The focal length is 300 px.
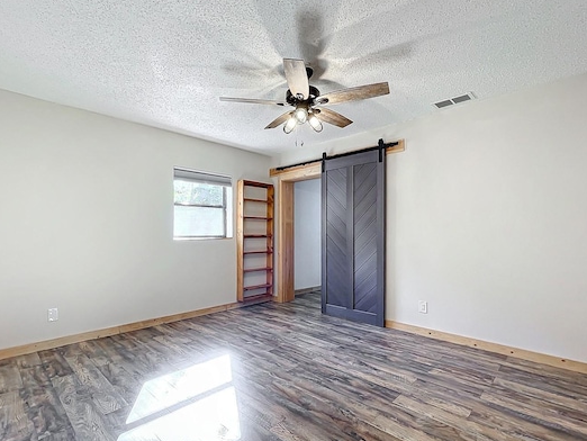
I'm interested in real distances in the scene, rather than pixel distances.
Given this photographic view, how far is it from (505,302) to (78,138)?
4.92m

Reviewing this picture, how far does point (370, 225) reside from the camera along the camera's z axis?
4.07 m

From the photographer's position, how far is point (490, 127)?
3264 millimetres

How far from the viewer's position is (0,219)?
2.72 m

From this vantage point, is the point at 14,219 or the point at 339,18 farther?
the point at 14,219

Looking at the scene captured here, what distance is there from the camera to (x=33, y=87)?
277 cm

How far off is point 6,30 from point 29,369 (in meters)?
2.72

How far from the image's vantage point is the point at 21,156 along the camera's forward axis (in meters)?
2.89

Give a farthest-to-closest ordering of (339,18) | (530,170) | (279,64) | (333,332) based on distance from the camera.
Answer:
(333,332)
(530,170)
(279,64)
(339,18)

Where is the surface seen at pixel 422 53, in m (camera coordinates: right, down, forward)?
(0.99, -1.29, 2.44)

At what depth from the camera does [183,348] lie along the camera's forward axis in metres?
3.03

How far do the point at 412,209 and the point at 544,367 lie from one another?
197 centimetres

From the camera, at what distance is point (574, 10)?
203 cm

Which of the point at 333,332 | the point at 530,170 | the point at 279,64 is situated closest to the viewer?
the point at 279,64

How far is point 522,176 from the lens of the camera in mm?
3064

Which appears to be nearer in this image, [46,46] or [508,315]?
[46,46]

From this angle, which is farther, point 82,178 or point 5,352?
point 82,178

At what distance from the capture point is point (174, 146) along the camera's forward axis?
13.7 ft

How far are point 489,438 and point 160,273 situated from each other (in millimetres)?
3740

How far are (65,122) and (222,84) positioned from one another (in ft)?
6.23

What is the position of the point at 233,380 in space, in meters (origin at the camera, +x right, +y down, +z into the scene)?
(-0.51, 1.34, 2.35)

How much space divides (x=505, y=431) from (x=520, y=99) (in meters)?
2.94

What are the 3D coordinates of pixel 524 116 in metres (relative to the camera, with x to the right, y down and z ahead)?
(2.23, -1.00, 3.08)
